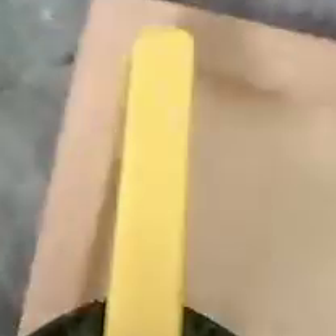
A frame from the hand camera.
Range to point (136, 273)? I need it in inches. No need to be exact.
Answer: The estimated depth of point (136, 273) from the camera is 4 in.
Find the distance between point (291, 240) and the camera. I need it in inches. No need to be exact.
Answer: The distance between the camera and point (291, 240) comes out to 5 in.
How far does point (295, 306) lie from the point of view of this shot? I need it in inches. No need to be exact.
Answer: Measured from the camera, point (295, 306) is 5 in away.
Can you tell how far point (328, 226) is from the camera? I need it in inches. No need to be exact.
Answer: The distance from the camera to point (328, 226) is 5 in.
